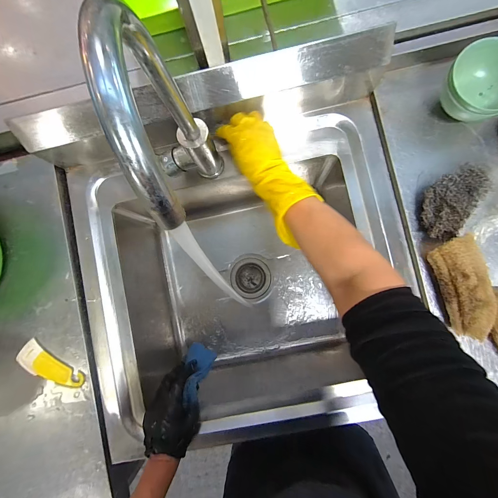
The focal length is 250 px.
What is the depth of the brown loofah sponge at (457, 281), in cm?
39.1
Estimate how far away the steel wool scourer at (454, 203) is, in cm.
40.1
